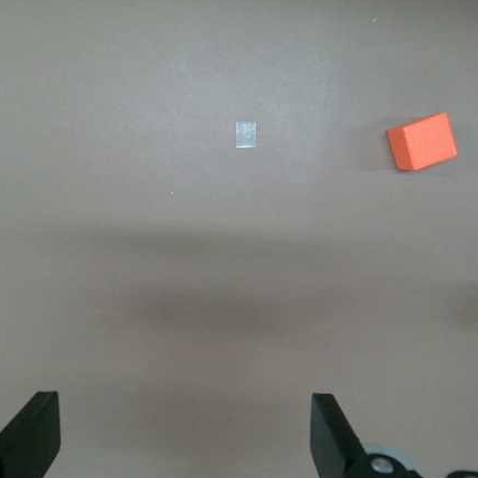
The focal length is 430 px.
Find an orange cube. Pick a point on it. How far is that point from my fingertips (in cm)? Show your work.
Where the fingertips would meet: pixel (186, 402), depth: about 16.4 cm
Orange cube: pixel (422, 142), depth: about 46.2 cm
Ahead = object depth - fingertip depth = 46.2 - 16.4 = 29.8 cm
Right of the fingertips: about 23.7 cm
Down from the fingertips: about -16.9 cm
Distance = sqrt(ahead^2 + right^2 + down^2) = sqrt(29.8^2 + 23.7^2 + (-16.9)^2) = 41.7 cm
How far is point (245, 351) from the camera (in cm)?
56.0
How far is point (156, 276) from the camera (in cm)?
54.3
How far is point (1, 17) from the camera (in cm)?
48.5
